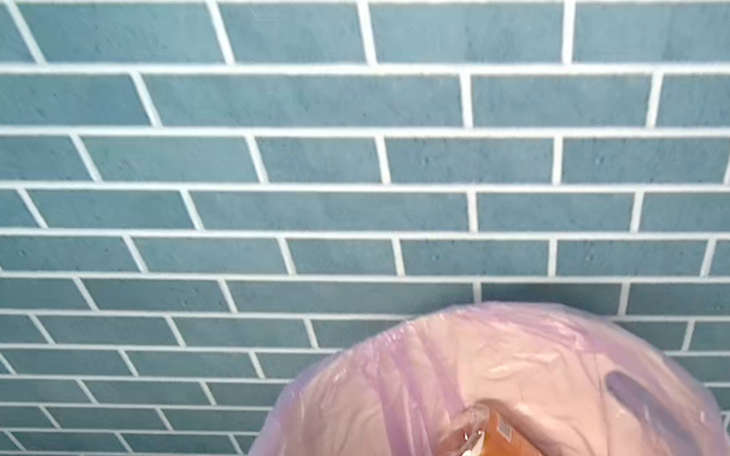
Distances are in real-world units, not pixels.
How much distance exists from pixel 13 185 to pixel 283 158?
0.693 ft

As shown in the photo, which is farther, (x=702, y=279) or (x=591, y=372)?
(x=702, y=279)

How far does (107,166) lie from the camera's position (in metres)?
0.489

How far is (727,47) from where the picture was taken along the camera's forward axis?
0.332 m

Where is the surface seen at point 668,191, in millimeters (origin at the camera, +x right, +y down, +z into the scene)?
(223, -27, 390)

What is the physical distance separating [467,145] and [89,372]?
1.486 ft

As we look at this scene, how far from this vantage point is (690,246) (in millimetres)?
408

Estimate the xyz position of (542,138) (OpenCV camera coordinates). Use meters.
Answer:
(0.127, -0.059, 0.399)

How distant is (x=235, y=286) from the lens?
21.25 inches

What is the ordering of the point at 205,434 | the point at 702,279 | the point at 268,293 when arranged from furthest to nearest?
the point at 205,434, the point at 268,293, the point at 702,279

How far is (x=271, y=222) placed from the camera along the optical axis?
49.0cm

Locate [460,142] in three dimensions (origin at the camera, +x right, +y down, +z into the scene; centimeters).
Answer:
(7.2, -5.5, 41.5)

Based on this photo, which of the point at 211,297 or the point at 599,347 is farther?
the point at 211,297

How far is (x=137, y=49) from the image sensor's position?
0.428 m

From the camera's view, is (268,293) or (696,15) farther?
(268,293)

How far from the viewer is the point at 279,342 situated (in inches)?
22.54

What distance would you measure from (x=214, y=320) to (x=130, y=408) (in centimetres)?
17.8

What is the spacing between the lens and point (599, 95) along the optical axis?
0.372m

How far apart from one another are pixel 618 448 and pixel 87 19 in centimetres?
43.2

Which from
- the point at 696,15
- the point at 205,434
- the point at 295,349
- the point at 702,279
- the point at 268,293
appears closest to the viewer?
the point at 696,15

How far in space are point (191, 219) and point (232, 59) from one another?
0.452 feet

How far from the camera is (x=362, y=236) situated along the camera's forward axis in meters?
0.483

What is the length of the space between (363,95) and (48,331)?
0.398 metres
